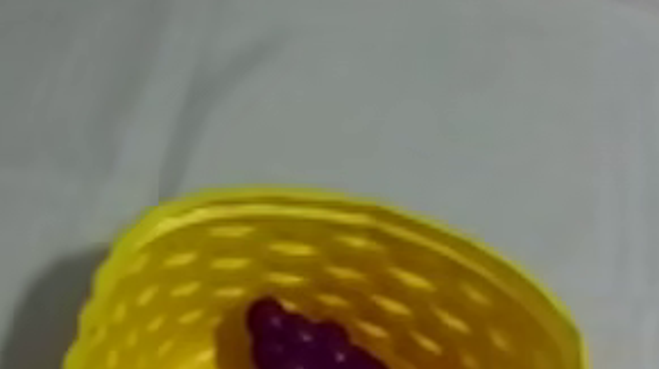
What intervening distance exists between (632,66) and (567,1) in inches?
2.55

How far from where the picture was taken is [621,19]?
588 millimetres

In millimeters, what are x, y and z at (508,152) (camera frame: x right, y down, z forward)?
(105, -19, 506)

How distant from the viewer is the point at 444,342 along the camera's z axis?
1.256 feet

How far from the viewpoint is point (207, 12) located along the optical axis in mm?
525

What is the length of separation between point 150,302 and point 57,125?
6.57 inches

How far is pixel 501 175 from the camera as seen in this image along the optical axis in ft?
1.629

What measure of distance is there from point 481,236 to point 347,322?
113mm

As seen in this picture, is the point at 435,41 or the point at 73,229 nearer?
the point at 73,229

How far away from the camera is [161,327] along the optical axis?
35.9cm

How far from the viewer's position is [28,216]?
1.433ft

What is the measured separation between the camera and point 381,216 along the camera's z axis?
356 mm

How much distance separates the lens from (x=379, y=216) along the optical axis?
0.356m

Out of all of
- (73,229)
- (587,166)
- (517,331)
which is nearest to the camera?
(517,331)

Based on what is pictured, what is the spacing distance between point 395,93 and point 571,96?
4.68 inches

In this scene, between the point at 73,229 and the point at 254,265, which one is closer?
the point at 254,265

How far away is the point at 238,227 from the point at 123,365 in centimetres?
7.2

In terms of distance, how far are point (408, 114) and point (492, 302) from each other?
0.571 ft

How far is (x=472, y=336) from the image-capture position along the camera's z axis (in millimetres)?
372

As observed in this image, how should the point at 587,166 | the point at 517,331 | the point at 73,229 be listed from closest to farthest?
the point at 517,331 < the point at 73,229 < the point at 587,166

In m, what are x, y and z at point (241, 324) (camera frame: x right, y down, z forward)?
(-0.039, 0.063, 0.390)

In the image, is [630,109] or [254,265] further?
[630,109]

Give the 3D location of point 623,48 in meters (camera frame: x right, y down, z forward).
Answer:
(0.204, -0.092, 0.573)
